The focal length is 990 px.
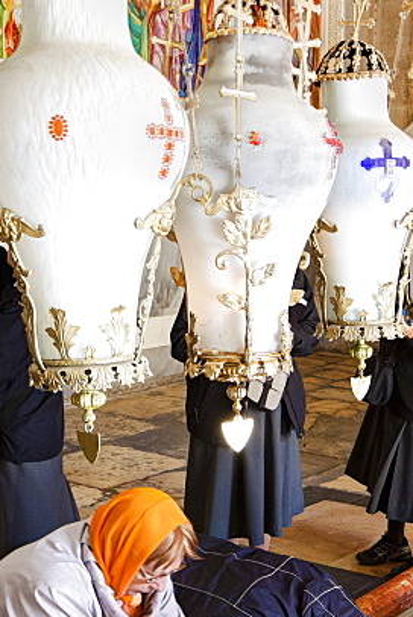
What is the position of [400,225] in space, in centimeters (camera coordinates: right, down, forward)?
(29, -12, 153)

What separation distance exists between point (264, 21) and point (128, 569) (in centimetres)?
114

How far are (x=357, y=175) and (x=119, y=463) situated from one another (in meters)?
4.89

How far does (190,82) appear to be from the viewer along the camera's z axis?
1565mm

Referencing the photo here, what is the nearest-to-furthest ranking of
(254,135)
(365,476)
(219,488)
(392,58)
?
(254,135)
(219,488)
(365,476)
(392,58)

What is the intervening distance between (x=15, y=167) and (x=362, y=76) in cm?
73

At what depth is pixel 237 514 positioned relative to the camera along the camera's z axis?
12.1ft

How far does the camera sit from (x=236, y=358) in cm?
137

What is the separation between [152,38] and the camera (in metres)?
1.49

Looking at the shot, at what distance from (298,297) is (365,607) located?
1.77 meters

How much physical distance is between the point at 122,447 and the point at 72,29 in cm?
556

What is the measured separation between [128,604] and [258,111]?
120 centimetres

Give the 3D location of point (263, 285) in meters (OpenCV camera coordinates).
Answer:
(0.08, -0.03, 1.34)

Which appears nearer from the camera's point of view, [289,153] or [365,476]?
[289,153]

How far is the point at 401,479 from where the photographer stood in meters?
4.34

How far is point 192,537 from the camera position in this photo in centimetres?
213

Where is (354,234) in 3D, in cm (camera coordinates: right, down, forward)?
(22, -11, 150)

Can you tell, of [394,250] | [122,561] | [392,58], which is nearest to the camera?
[394,250]

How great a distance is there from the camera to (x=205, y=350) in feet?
4.59

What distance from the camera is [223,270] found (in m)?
1.34

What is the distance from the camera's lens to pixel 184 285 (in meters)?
1.44

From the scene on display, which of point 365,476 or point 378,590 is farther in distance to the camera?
point 365,476

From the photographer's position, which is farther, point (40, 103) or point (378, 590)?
point (378, 590)
